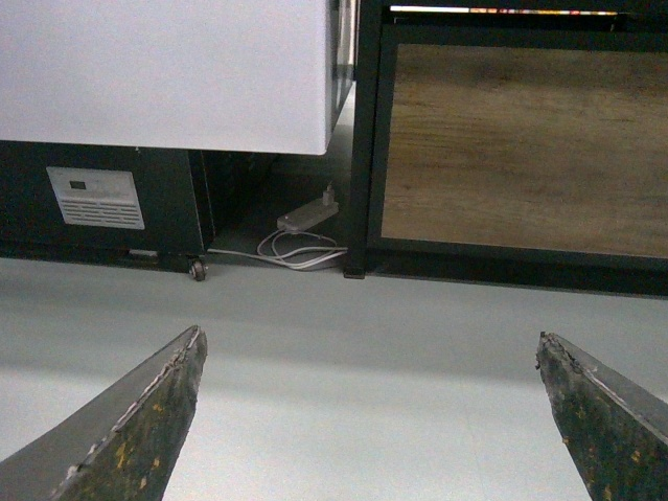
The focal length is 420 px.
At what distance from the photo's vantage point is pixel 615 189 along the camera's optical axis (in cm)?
86.0

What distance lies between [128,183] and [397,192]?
60.9 cm

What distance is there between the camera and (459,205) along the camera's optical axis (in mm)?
906

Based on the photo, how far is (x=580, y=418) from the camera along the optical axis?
8.4 cm

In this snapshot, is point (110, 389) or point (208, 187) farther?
point (208, 187)

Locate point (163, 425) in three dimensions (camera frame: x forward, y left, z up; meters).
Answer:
(0.080, 0.033, -0.034)

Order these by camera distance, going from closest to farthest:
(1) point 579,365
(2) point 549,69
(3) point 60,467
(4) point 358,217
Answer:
(3) point 60,467
(1) point 579,365
(2) point 549,69
(4) point 358,217

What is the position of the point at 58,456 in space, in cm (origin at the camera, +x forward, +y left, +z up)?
(6.0, 4.1, -3.0)

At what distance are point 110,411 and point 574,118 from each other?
0.922 metres

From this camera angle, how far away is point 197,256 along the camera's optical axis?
1.037 m

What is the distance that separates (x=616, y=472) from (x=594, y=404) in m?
0.012

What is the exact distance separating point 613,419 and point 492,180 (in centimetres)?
86.1

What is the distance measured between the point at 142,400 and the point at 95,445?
1.1cm

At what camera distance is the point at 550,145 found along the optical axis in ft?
2.701

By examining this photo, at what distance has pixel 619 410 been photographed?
0.243 feet

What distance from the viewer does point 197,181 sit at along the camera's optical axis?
95.3 cm

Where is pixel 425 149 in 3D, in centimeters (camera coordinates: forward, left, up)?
(85.1, -18.7, 20.7)

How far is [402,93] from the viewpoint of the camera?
2.644 feet

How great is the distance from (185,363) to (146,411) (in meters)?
0.015

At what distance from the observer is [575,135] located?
809mm

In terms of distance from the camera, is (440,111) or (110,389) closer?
(110,389)

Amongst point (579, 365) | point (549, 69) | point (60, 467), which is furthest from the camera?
point (549, 69)

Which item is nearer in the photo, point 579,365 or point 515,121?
point 579,365
